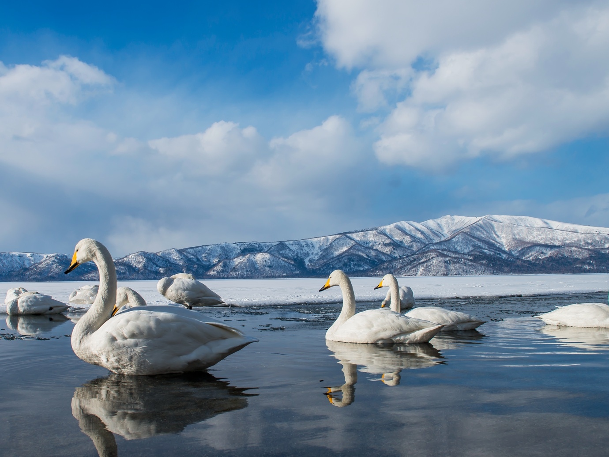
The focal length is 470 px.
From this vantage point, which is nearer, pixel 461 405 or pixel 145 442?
pixel 145 442

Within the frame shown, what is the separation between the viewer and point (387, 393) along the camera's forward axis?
4.95 metres

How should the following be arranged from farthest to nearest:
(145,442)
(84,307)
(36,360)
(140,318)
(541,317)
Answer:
(84,307) → (541,317) → (36,360) → (140,318) → (145,442)

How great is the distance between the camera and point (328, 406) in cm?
439

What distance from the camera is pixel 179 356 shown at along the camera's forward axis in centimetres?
552

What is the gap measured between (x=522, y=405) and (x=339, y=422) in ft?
6.04

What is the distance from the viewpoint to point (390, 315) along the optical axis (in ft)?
28.0

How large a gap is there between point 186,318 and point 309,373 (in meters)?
1.74

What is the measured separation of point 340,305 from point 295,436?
54.4ft

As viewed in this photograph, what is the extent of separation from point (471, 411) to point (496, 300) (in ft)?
64.7

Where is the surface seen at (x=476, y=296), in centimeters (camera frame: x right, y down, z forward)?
(917, 373, 2653)

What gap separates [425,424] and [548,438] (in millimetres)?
844

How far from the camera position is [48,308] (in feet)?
51.0

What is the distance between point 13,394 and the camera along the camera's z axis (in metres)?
4.71

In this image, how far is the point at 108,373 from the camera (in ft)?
19.9

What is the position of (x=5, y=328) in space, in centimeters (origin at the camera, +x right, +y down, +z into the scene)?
(-790, 265, 1150)

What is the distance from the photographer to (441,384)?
5389mm

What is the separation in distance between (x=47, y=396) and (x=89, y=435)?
1.64 meters

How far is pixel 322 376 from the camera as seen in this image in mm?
5811

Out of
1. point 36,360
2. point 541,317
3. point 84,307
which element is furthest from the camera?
point 84,307

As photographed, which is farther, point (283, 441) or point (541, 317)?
point (541, 317)

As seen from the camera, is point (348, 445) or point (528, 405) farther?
point (528, 405)

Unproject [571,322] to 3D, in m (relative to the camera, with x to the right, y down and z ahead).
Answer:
(5.92, 2.15, 11.23)
